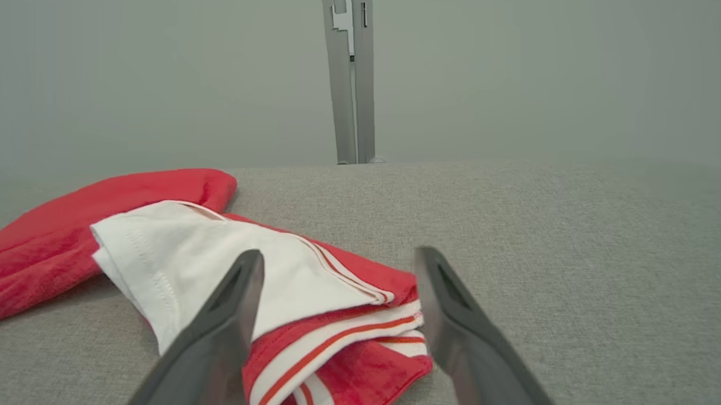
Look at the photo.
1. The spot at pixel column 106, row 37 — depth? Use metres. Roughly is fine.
Close to 0.64 metres.
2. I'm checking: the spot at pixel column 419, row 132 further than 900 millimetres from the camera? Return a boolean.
False
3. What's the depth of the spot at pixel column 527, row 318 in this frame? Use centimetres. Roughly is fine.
I'd estimate 22 centimetres.
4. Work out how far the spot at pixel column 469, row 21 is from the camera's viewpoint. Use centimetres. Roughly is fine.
The spot at pixel column 469, row 21 sits about 62 centimetres away.
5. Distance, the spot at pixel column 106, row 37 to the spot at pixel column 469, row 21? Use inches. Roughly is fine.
24 inches
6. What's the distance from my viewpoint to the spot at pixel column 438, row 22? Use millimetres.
624 millimetres.
